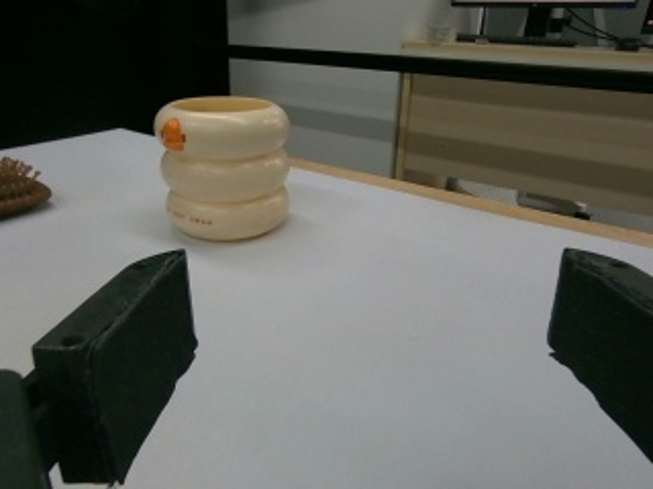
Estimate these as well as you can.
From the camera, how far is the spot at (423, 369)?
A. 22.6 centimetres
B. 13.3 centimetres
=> A
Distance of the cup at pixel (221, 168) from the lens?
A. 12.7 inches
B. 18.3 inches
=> A
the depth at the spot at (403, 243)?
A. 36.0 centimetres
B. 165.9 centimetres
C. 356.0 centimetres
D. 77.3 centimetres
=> A
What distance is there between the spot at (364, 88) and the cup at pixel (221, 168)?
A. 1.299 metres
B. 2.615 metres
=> A
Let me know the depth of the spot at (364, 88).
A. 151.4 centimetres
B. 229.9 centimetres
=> A
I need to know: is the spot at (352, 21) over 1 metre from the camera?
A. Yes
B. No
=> A
